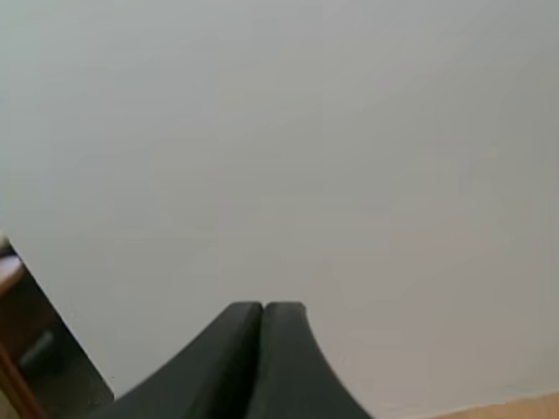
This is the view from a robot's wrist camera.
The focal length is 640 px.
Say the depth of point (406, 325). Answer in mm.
557 millimeters.
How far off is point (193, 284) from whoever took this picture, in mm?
589 millimeters.
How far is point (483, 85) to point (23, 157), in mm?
388 millimeters.
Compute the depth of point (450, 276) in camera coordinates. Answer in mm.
526 millimeters.
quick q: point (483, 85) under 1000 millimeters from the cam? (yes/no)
Yes.
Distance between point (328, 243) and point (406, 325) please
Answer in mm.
103 millimeters.
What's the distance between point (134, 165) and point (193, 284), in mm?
122 millimeters.
